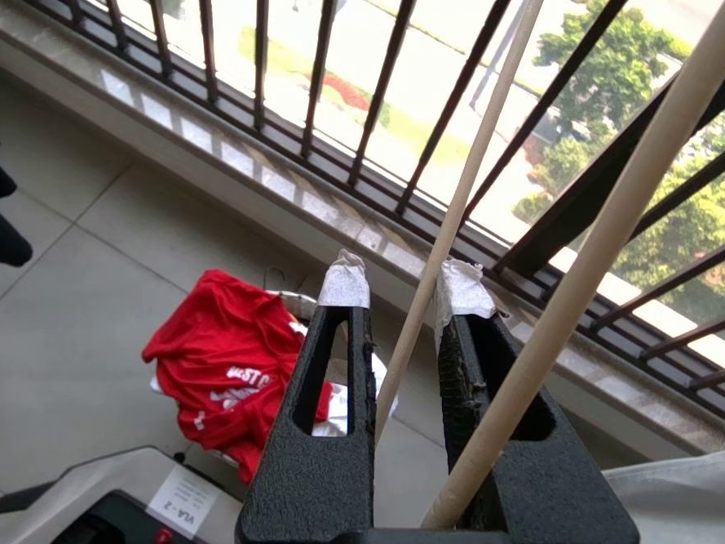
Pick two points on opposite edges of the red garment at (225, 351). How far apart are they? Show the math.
Real size ≈ 31.0 cm
Edge pixels: (187, 437), (254, 286)
Apparent size = √((254 - 187)² + (437 - 286)²) = 165 px
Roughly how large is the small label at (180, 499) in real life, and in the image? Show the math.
Real size ≈ 10.1 cm
Edge pixels: (160, 487), (205, 514)
Apparent size = √((205 - 160)² + (514 - 487)²) = 52 px
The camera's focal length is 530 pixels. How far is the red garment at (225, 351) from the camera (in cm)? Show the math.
Depth = focal length · real size / apparent size = 530 · 31.0 / 165 = 99.6 cm
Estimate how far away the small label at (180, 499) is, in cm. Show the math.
Depth = focal length · real size / apparent size = 530 · 10.1 / 52 = 102.9 cm
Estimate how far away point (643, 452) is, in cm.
136.7
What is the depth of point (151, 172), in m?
1.532
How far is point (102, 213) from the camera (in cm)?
146.6
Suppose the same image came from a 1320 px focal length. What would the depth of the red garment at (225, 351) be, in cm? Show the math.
Depth = focal length · real size / apparent size = 1320 · 31.0 / 165 = 248.0 cm
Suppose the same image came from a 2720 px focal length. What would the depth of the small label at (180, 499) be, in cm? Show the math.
Depth = focal length · real size / apparent size = 2720 · 10.1 / 52 = 528.3 cm
